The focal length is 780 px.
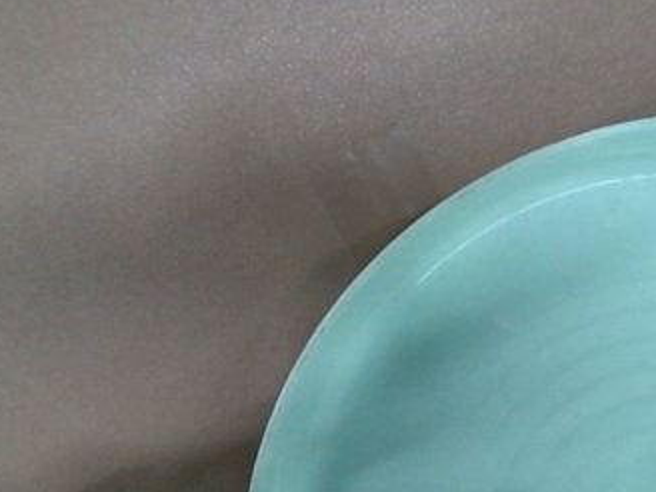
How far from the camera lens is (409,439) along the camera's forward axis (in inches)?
6.53

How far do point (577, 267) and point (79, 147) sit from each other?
0.347 ft

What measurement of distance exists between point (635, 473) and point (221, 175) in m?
0.111

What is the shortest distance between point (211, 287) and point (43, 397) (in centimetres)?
4.4

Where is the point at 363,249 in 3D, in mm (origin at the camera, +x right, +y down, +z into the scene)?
(8, 1, 165)

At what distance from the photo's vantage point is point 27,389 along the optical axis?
0.556 feet

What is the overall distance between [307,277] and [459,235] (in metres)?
0.033

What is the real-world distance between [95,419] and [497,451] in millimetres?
87

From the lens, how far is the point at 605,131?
147 mm

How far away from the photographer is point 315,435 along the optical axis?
6.42 inches

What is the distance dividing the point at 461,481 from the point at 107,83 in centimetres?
11.2

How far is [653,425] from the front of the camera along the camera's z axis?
0.165m

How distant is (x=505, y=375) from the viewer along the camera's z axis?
0.538 feet

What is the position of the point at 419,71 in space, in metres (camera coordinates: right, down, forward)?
(0.019, -0.036, 0.157)

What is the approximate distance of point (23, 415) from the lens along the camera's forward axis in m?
0.170

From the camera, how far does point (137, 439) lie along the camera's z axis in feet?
0.561

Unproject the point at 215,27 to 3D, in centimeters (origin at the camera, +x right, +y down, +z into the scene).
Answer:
(-2.2, -4.4, 15.7)

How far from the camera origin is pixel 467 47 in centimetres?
15.7
